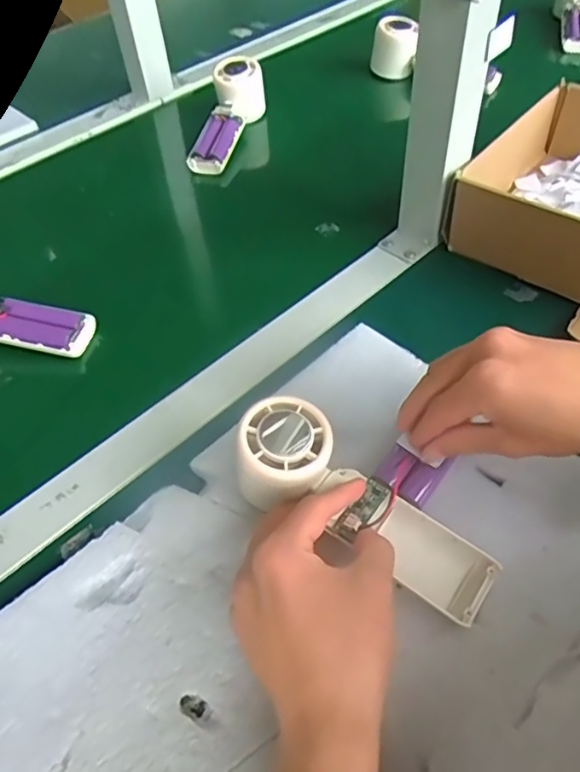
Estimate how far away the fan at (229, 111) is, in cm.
68.2
